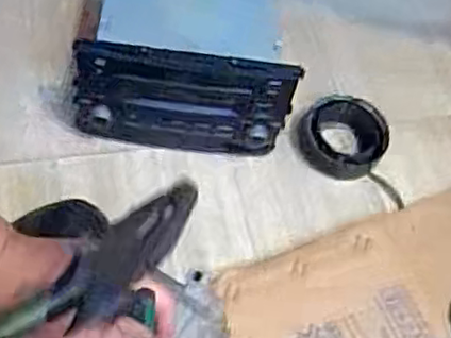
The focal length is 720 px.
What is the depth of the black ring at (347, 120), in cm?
76.4
